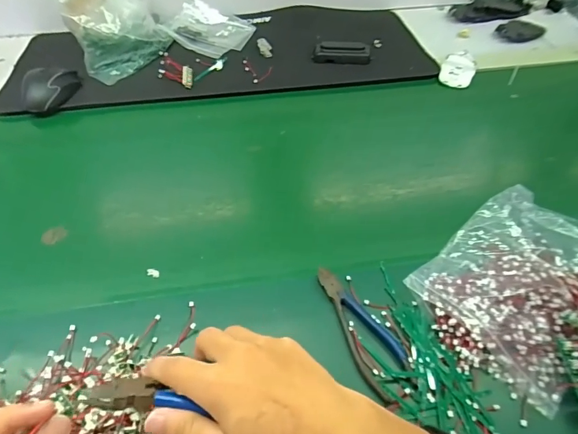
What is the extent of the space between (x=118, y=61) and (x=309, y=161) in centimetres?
41.8

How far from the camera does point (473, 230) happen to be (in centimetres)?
51.0

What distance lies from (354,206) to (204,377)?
0.419m

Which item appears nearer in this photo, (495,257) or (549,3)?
(495,257)

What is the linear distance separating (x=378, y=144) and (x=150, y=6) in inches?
23.46

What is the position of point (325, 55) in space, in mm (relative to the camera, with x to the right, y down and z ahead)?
(69, -308, 786)

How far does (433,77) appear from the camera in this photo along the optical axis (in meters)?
0.767

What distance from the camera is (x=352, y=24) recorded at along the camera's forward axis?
0.910 metres

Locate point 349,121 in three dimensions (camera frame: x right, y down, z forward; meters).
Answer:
(0.099, -0.156, 0.667)

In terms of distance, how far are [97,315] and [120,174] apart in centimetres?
34.3

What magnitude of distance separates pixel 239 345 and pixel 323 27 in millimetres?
806

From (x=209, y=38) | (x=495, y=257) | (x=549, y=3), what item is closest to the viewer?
(x=495, y=257)

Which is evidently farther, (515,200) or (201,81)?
(201,81)

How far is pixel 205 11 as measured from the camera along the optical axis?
0.873 meters

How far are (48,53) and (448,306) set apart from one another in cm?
91.0

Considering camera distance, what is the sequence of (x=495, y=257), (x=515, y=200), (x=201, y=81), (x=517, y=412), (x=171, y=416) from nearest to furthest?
(x=171, y=416) → (x=517, y=412) → (x=495, y=257) → (x=515, y=200) → (x=201, y=81)

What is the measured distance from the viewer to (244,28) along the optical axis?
0.875m

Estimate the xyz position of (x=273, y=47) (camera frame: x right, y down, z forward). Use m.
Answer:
(-0.031, -0.340, 0.824)

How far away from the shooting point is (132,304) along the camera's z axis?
448 millimetres

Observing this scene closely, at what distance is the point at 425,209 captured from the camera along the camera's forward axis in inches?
21.77

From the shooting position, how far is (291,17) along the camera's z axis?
925 millimetres

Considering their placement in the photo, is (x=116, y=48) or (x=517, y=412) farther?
(x=116, y=48)

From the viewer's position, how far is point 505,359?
1.286ft
